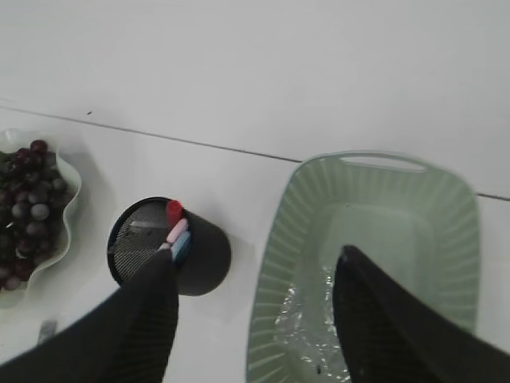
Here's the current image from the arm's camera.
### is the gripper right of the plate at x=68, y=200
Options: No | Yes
Yes

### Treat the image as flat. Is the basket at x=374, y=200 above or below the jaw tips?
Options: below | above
above

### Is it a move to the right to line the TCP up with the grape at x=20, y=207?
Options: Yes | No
No

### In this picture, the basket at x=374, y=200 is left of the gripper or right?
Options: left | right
right

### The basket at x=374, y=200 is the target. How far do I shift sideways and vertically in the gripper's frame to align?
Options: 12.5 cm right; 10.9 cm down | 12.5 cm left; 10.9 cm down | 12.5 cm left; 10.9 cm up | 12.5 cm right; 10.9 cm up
12.5 cm right; 10.9 cm down

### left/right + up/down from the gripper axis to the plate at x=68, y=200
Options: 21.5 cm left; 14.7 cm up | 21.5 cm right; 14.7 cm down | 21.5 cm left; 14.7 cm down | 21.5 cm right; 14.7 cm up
21.5 cm left; 14.7 cm down

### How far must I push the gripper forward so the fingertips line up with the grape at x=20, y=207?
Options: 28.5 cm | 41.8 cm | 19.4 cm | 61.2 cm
28.5 cm

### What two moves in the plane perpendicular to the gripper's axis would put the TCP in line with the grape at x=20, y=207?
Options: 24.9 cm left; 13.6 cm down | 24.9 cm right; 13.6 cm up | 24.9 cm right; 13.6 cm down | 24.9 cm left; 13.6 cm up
24.9 cm left; 13.6 cm down

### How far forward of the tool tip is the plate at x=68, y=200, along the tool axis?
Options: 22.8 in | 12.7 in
12.7 in

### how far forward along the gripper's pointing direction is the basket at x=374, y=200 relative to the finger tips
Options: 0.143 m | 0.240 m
0.240 m

